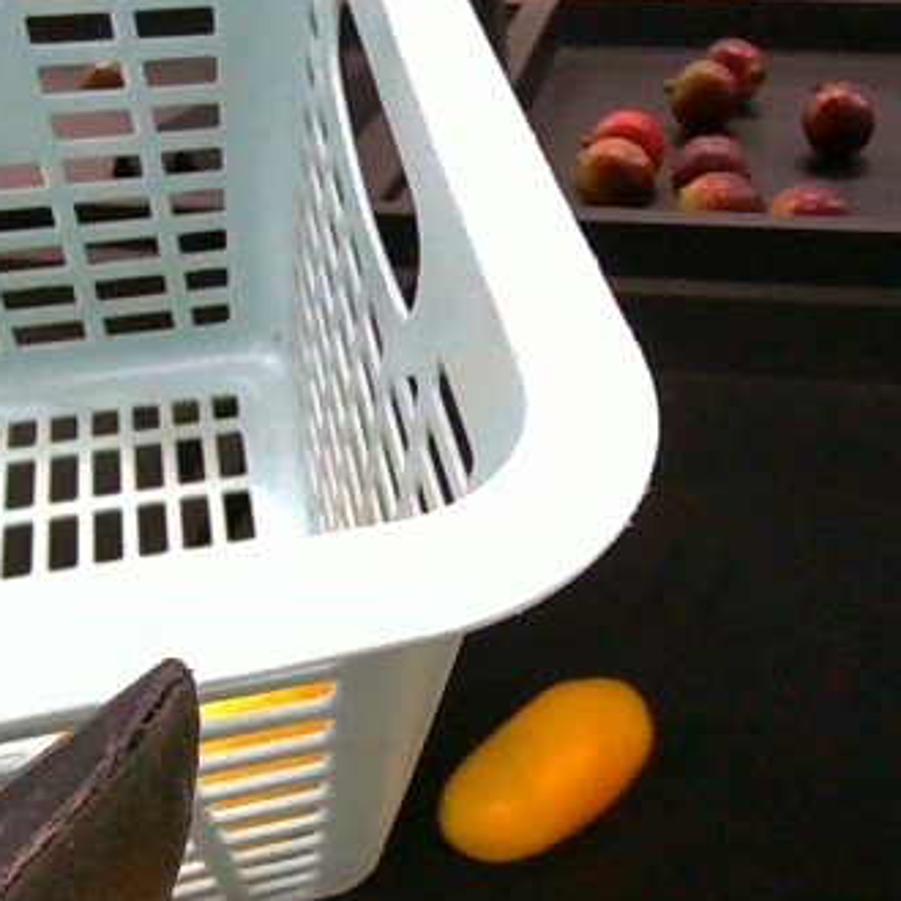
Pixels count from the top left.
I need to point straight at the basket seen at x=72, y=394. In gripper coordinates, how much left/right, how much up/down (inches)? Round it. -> Left 7 in, down 4 in
